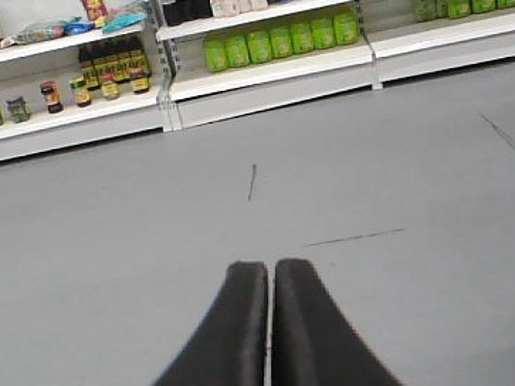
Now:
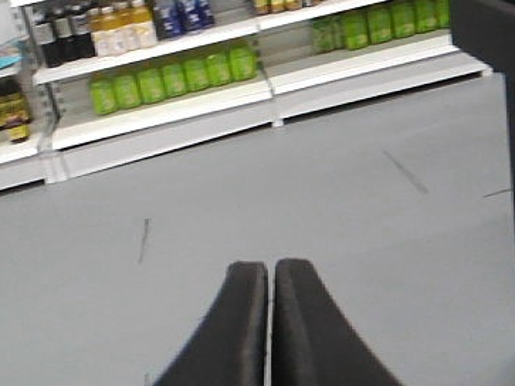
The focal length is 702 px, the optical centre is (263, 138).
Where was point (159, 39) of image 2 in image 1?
[270, 2]
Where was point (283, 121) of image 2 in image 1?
[382, 84]
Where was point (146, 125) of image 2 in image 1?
[254, 82]
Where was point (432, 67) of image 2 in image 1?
out of view
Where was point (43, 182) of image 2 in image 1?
[161, 130]
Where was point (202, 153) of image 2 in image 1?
[304, 111]
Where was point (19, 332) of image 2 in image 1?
[145, 250]
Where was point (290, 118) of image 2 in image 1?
[389, 81]
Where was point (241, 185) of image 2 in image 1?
[341, 139]
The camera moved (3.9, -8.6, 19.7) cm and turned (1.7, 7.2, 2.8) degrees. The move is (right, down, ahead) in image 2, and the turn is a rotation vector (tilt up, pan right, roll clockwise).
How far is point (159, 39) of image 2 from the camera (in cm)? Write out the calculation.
In image 1: (270, 2)
Lens distortion: small
With the camera's turn undone = (270, 2) rotated by (-1.7, -7.2, -2.8) degrees = (175, 25)
Shift in x = 175 - 159 = 16 px
Pixels from centre = 175 - 263 = -88 px
Depth = (focal length * move right - pixels from centre * move ahead) / shift = (702 * 3.9 - (-88) * 19.7) / 16 = (2737.8 - (-1733.6)) / 16 = 4471.4 / 16 = 279.5 cm
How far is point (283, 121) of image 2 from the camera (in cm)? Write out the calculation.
In image 1: (382, 84)
Lens distortion: small
With the camera's turn undone = (382, 84) rotated by (-1.7, -7.2, -2.8) degrees = (290, 102)
Shift in y = 102 - 121 = -19 px
Pixels from centre = 102 - 138 = -36 px
Depth = (focal length * move down - pixels from centre * move ahead) / shift = (702 * (-8.6) - (-36) * 19.7) / (-19) = (-6037.2 - (-709.2)) / (-19) = -5328 / (-19) = 280.4 cm
